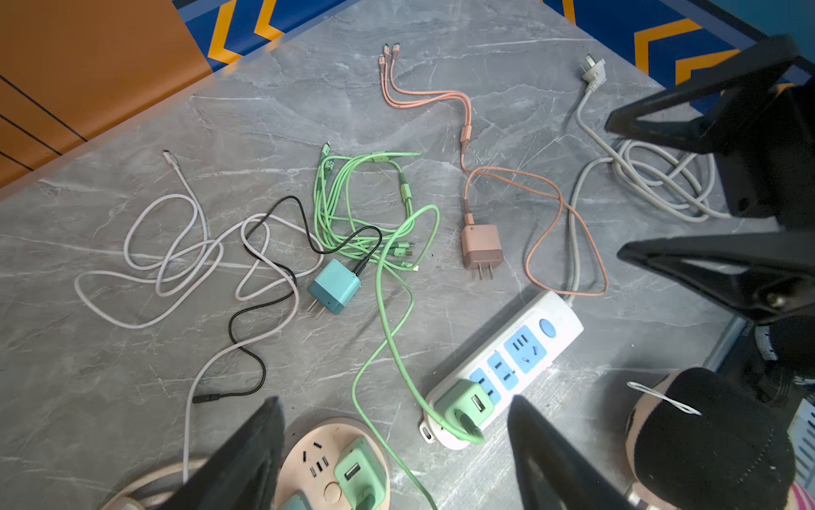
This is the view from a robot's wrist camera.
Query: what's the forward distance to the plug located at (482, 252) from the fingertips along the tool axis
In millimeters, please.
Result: Still 232 millimeters.
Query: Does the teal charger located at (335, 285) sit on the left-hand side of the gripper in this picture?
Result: Yes.
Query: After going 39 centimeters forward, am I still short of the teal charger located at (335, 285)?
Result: No.
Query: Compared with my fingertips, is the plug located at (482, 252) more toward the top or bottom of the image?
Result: The plug located at (482, 252) is closer to the top edge than the fingertips.
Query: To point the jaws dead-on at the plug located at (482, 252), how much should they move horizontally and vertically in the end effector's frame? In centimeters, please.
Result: In the gripper frame, pointing the fingers straight at the plug located at (482, 252) calls for a shift of 10.2 centimeters right and 6.3 centimeters down.
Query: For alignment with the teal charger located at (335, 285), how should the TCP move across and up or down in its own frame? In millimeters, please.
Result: Move the gripper 64 millimeters left and 85 millimeters down.
